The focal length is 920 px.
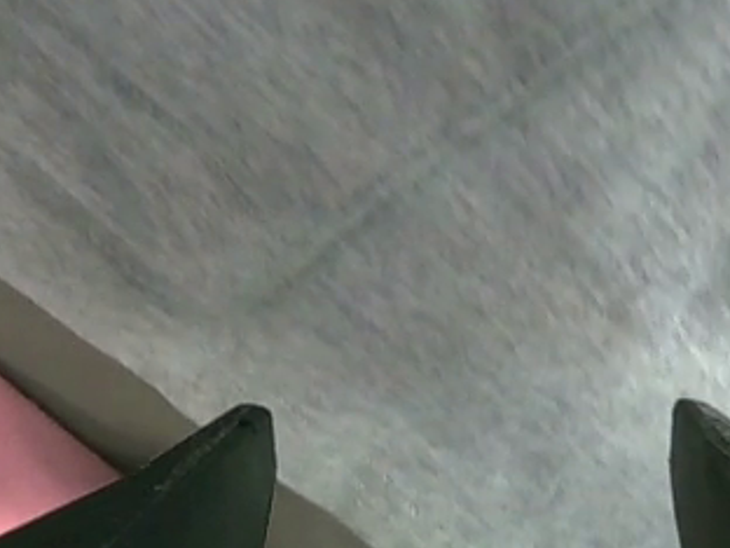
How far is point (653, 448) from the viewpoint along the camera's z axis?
18.3 cm

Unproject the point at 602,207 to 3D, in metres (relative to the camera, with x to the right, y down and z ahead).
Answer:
(0.037, -0.010, 0.140)

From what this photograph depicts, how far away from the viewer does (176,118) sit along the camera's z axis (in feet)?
0.462

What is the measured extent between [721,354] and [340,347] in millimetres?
70

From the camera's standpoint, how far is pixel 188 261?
0.163 metres

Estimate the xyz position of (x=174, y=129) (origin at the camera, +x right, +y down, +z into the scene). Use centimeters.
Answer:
(-2.8, -2.2, 14.2)

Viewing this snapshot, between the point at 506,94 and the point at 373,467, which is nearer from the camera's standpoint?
the point at 506,94

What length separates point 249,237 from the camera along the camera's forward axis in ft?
0.514

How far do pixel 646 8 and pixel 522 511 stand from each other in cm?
12.7

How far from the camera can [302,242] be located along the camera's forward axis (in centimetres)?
15.5

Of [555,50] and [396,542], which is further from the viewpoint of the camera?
[396,542]

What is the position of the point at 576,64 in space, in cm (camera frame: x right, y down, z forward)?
(2.9, -2.9, 12.3)

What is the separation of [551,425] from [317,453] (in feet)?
0.170

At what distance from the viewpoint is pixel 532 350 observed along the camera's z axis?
0.547 feet

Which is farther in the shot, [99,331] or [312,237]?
[99,331]

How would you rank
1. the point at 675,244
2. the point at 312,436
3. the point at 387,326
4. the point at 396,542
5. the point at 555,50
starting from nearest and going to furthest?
the point at 555,50 → the point at 675,244 → the point at 387,326 → the point at 312,436 → the point at 396,542

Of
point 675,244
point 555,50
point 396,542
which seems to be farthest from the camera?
point 396,542

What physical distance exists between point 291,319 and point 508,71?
66 mm

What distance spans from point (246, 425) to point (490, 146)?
54mm

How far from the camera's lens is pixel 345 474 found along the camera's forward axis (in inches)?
8.08

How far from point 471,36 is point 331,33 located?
0.019m

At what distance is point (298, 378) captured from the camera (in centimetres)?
18.2

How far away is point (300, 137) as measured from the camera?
14.0 centimetres
